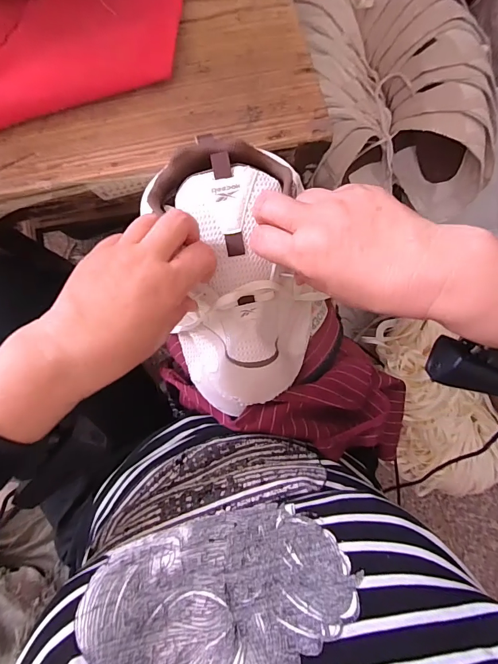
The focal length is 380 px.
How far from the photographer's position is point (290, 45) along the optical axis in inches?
14.56

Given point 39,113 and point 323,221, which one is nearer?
point 323,221

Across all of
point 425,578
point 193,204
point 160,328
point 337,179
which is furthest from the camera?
point 337,179

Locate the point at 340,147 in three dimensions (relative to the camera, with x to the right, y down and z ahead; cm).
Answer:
(13.2, -26.6, 55.3)

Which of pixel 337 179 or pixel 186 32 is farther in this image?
pixel 337 179

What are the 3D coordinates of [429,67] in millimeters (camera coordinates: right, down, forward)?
(271, -397, 576)

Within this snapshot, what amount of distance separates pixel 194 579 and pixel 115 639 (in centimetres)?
4.7

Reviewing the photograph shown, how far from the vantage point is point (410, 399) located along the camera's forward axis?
0.64 meters

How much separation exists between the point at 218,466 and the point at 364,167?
0.55 meters

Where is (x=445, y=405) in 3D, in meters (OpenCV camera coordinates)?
(0.339, 0.127, 0.662)

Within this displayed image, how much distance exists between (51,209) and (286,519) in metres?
0.37

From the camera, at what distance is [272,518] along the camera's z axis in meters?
0.25

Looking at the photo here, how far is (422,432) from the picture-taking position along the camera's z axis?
25.62 inches

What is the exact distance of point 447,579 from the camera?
0.21m

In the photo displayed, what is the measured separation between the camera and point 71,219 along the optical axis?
25.73 inches

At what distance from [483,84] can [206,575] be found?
730mm

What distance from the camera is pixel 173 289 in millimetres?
265

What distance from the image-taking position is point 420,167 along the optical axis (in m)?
0.71

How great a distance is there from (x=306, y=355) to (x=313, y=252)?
0.15 metres

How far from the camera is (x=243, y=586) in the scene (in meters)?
0.22

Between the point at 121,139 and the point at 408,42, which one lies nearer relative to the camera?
the point at 121,139

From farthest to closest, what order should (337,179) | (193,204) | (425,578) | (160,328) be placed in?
(337,179) > (193,204) > (160,328) > (425,578)

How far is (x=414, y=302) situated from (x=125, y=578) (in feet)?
0.78
